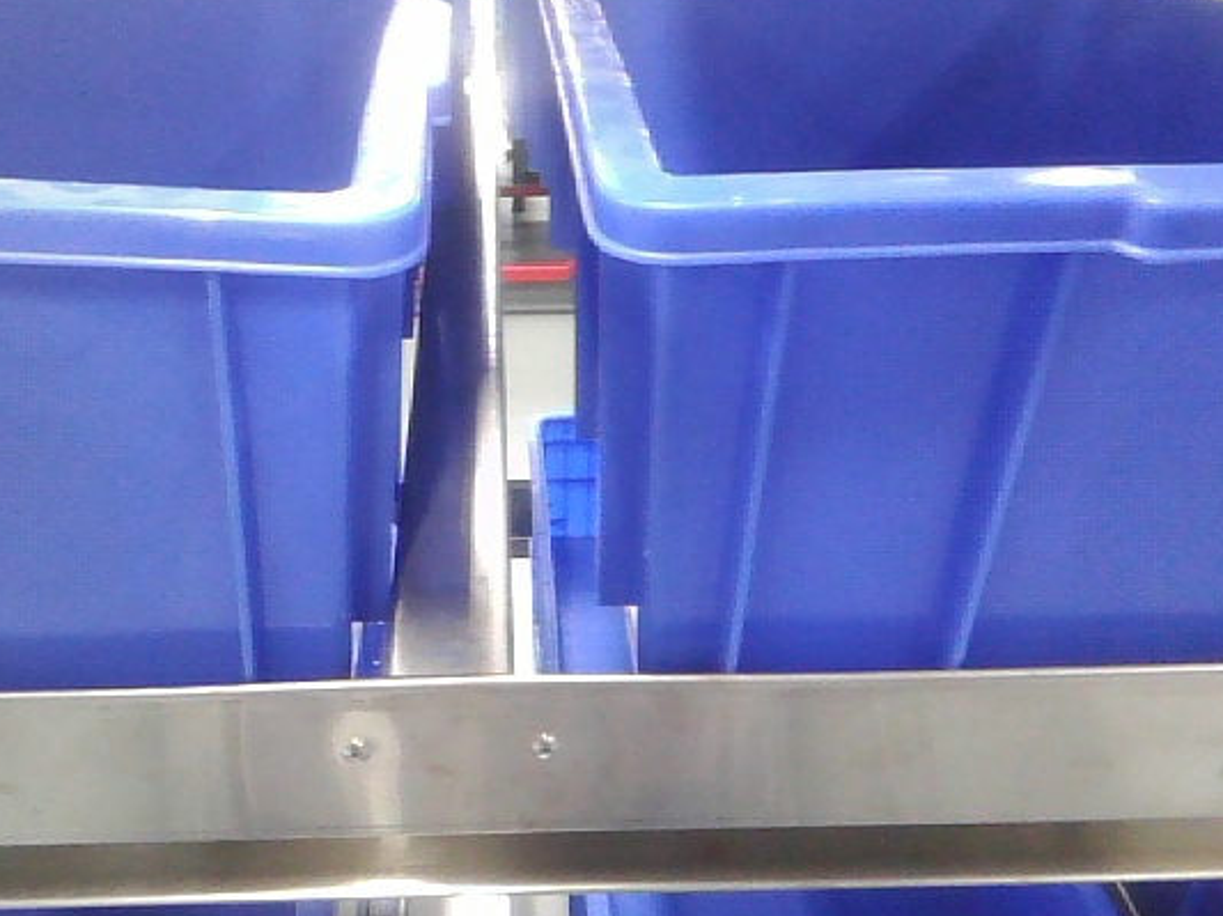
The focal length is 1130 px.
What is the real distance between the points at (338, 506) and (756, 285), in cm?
12.7
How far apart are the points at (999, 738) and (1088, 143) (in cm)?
46.3
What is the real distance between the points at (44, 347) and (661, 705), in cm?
19.7
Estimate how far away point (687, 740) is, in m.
0.342
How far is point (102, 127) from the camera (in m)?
0.575
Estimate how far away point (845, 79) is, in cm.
69.4
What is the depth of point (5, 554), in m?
0.319
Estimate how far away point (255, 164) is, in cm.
58.5
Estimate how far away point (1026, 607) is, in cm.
33.7
